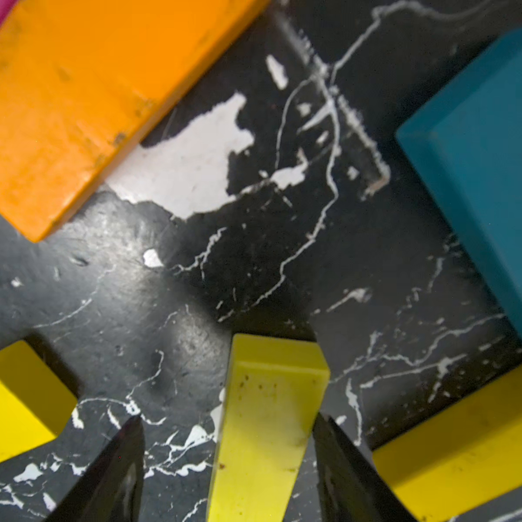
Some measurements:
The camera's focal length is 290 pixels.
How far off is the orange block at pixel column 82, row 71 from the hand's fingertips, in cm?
9.9 centimetres from the fingertips.

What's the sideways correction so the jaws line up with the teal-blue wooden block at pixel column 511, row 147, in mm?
Looks like 59 millimetres right.

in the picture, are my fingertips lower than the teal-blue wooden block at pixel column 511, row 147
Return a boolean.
True.

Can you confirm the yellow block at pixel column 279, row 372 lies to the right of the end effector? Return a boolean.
true

